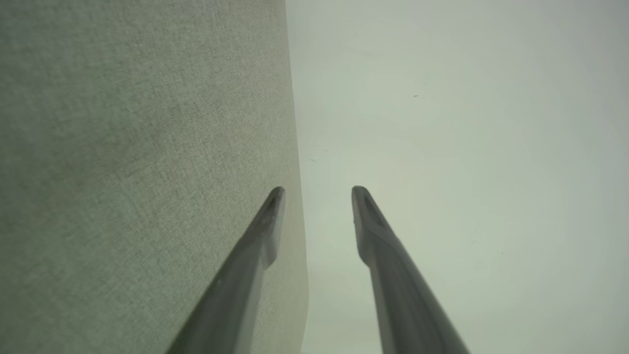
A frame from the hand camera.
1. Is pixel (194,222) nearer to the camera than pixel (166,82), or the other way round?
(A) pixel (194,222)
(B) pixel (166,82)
B
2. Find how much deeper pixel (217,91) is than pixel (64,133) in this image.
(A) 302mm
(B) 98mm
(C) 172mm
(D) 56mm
B
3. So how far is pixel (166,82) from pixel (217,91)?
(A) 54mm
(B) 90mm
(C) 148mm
A
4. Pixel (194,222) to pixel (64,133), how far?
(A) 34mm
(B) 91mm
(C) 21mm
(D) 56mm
B
